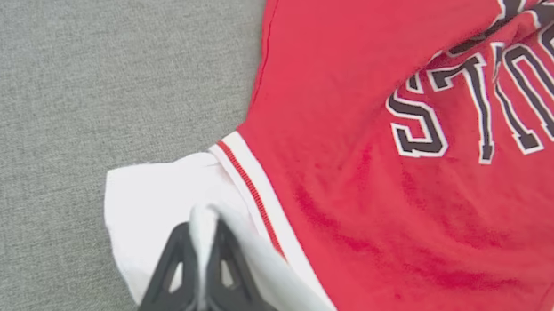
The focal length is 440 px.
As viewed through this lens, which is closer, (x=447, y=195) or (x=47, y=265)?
(x=47, y=265)

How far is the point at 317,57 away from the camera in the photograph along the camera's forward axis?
245mm

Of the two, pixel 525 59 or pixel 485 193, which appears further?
pixel 525 59

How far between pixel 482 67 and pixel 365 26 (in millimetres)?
64

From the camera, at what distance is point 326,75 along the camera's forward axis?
0.236 meters

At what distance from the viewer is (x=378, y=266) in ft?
0.628

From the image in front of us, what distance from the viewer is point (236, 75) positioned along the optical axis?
0.231 m

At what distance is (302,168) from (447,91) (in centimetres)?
9.5

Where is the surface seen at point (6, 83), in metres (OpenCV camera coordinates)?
(-0.135, -0.038, 0.201)

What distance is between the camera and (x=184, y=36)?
0.240 metres

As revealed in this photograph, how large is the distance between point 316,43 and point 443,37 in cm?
6.5

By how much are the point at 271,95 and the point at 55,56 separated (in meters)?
0.114

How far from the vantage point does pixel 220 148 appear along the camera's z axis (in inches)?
7.84

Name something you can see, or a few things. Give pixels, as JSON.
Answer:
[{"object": "white sleeve", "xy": [151, 207]}]

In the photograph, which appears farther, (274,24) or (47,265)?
(274,24)

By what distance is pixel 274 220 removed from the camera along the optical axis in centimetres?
18.6

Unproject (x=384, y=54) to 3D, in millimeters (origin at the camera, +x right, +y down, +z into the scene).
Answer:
(54, -51, 247)

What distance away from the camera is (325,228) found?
0.633ft
